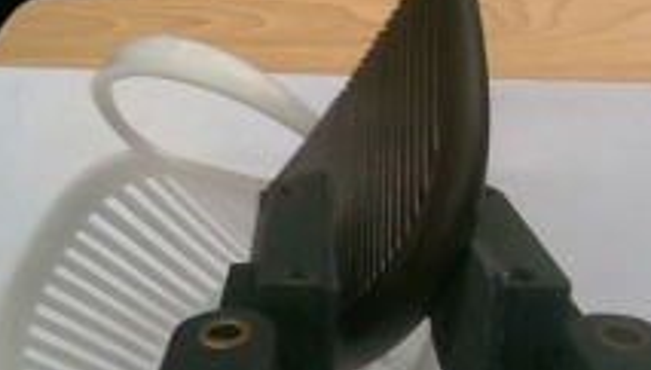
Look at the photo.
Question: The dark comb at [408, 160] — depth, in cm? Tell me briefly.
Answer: Its depth is about 9.2 cm.

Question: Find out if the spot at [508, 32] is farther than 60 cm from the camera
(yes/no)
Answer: no

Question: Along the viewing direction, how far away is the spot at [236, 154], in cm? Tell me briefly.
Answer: It's about 34.4 cm away.

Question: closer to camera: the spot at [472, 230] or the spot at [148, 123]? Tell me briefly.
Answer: The spot at [472, 230] is the nearer one.

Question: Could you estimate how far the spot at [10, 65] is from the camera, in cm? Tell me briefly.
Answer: The depth is 52.9 cm.

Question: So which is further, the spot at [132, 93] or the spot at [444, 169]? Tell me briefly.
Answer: The spot at [132, 93] is further.

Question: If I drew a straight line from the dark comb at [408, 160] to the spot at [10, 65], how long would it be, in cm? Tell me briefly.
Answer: 51.8 cm or so.

